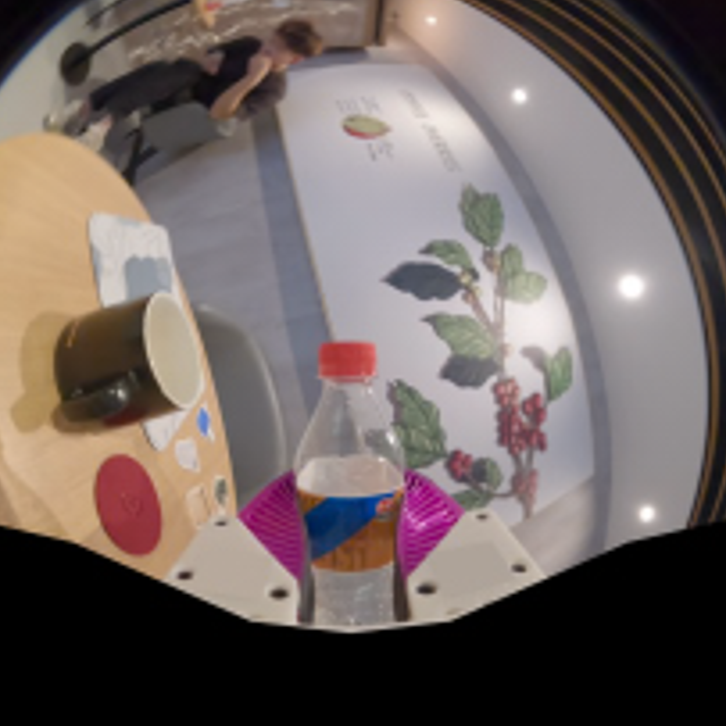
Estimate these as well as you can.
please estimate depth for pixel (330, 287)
Roughly 1.246 meters
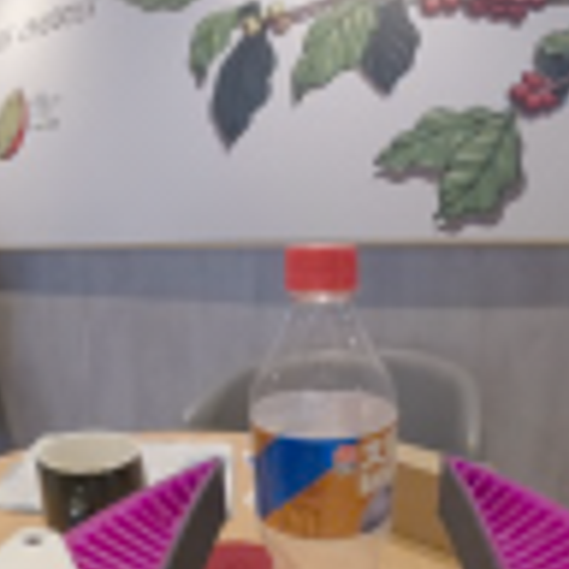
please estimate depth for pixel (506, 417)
Roughly 1.288 meters
